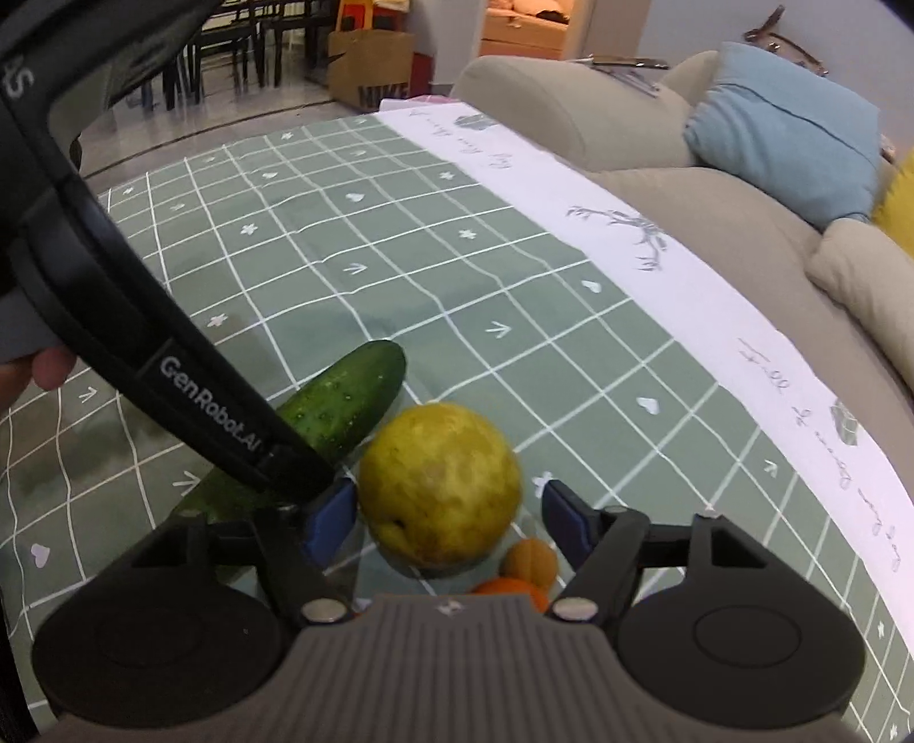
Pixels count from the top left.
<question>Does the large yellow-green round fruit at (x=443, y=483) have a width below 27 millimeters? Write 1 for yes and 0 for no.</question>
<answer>0</answer>
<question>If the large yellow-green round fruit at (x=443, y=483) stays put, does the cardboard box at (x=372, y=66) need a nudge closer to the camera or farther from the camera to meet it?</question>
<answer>closer</answer>
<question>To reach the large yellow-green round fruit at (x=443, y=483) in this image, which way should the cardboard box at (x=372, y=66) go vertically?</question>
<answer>down</answer>
